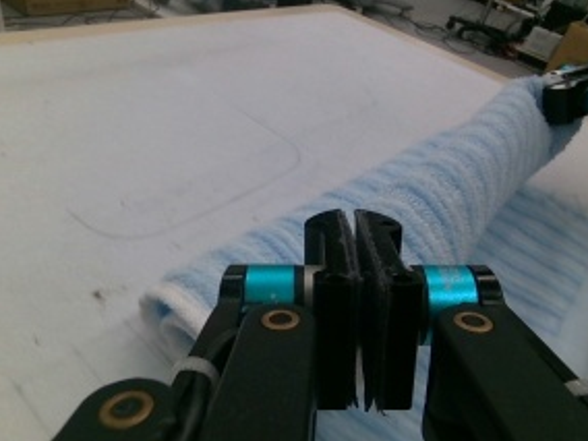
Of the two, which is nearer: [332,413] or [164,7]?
[332,413]

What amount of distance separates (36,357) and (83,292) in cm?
3.1

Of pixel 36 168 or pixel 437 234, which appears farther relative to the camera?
pixel 36 168

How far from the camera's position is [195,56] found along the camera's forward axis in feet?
1.278

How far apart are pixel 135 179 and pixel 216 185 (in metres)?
0.042

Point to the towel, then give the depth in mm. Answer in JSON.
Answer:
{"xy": [446, 187], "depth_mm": 185}

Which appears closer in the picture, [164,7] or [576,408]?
[576,408]

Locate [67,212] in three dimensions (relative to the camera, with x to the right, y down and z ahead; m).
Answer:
(-0.105, -0.004, 0.209)

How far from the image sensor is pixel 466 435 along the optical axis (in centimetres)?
6.8

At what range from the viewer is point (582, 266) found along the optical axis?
26.0cm

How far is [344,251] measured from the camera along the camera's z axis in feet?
0.291

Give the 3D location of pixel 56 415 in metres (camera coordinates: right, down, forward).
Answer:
(-0.073, 0.060, 0.139)

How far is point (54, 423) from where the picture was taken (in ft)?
0.449

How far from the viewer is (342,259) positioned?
85 millimetres

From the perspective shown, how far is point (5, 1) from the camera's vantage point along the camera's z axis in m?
1.948

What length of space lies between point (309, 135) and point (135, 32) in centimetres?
20.9

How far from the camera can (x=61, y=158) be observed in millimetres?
241

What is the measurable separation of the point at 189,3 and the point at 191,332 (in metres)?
2.437
